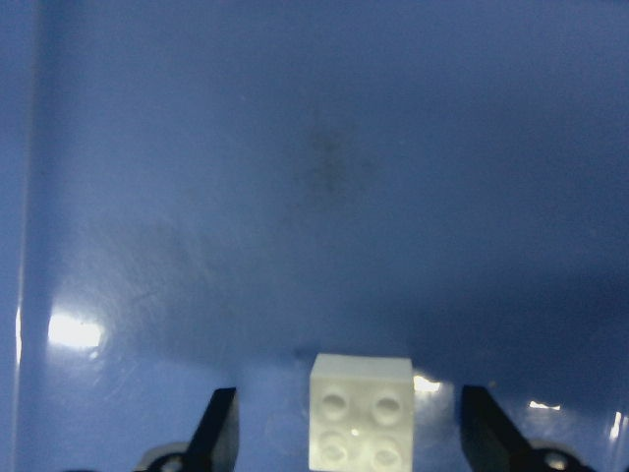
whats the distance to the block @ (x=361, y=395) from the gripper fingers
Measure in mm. About 10 mm.
